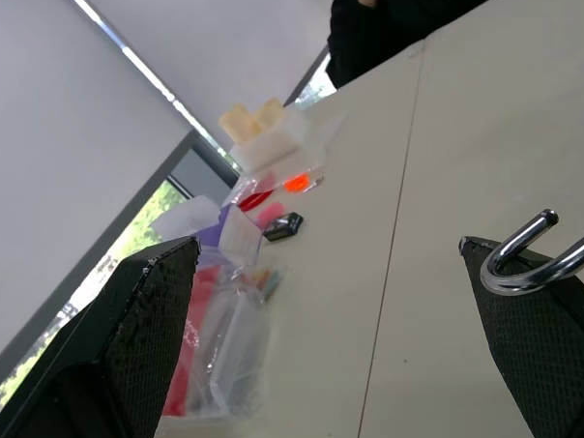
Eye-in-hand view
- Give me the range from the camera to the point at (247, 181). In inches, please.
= 25.6
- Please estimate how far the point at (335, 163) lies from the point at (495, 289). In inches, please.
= 17.2
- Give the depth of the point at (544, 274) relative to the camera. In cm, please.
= 6.5
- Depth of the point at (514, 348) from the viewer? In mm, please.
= 75
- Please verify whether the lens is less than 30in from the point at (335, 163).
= yes
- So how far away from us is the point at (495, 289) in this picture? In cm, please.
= 7.3
